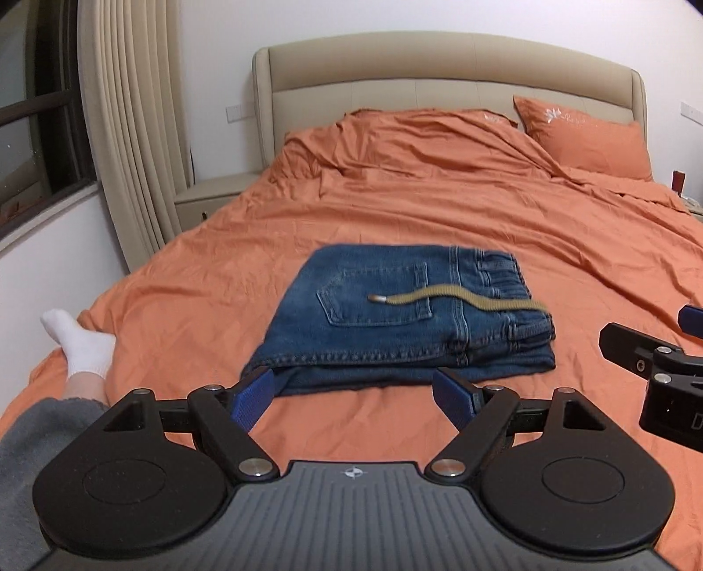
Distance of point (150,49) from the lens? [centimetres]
Close to 99.4 cm.

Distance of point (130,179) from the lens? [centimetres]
Close to 106.7 cm.

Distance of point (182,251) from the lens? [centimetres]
Close to 59.0 cm.

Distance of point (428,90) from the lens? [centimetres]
Close to 118.7 cm.

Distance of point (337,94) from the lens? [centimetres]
Close to 125.1 cm.

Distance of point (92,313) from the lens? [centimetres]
Close to 42.2 cm.

